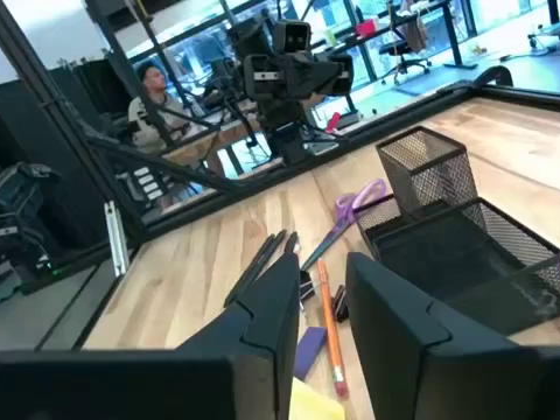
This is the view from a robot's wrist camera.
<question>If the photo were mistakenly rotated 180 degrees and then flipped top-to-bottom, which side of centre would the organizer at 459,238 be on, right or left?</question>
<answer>Left.</answer>
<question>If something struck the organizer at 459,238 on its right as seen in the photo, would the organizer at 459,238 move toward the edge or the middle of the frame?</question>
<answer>The middle.</answer>
